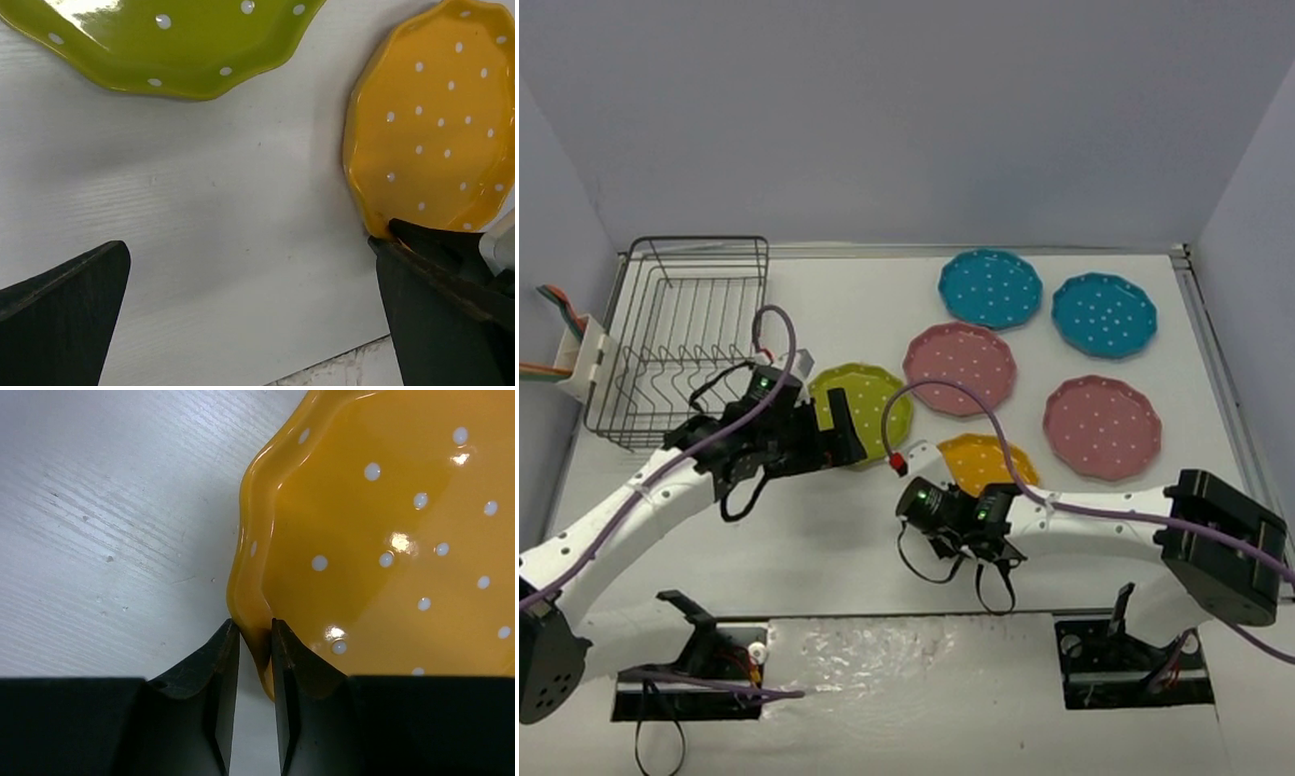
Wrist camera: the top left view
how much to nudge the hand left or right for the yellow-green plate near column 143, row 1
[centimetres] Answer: It comes to 5.8 centimetres left.
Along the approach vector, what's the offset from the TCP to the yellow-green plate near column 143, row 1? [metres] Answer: 0.129 metres along the approach axis.
